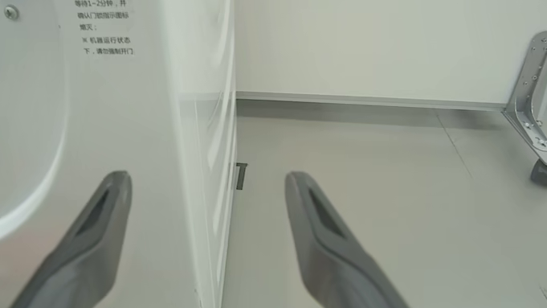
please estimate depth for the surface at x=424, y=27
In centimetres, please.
I'd estimate 78.0 centimetres.

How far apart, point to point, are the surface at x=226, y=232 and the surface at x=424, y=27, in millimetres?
About 523 millimetres, straight-line.

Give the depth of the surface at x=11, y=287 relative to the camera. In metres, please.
Around 0.337 metres.

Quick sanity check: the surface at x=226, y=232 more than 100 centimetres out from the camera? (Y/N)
N.

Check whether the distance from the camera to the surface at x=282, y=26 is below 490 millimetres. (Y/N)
N.

